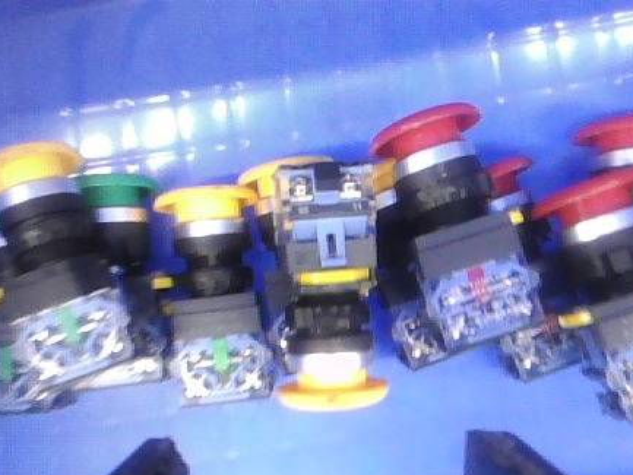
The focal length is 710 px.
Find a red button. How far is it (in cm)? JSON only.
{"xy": [430, 127], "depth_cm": 23.0}
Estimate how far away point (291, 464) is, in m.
0.283
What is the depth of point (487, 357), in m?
0.282
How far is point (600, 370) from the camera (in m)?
0.234
